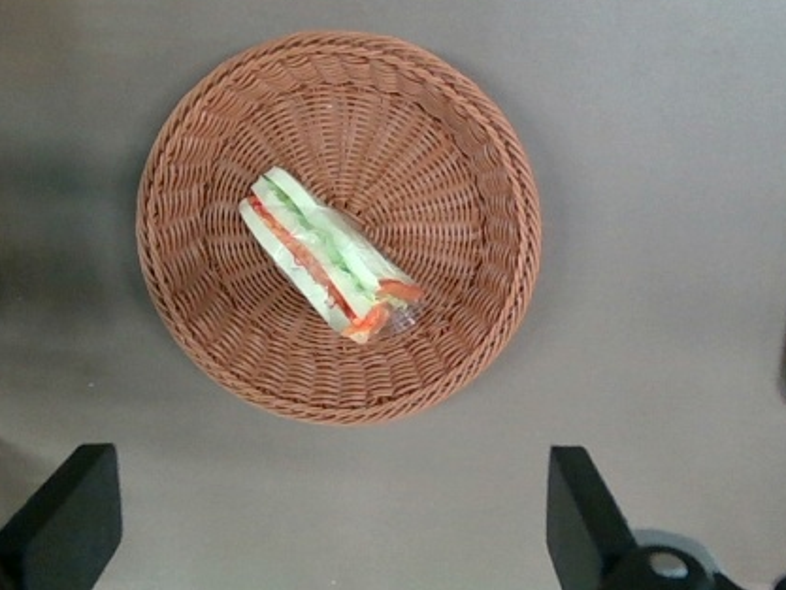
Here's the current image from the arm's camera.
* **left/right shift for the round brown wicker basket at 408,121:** 2.5 cm to the right.
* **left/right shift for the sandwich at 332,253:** 2.7 cm to the left.
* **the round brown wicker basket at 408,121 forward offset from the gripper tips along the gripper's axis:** 40.0 cm.
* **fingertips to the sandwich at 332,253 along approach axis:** 32.8 cm.
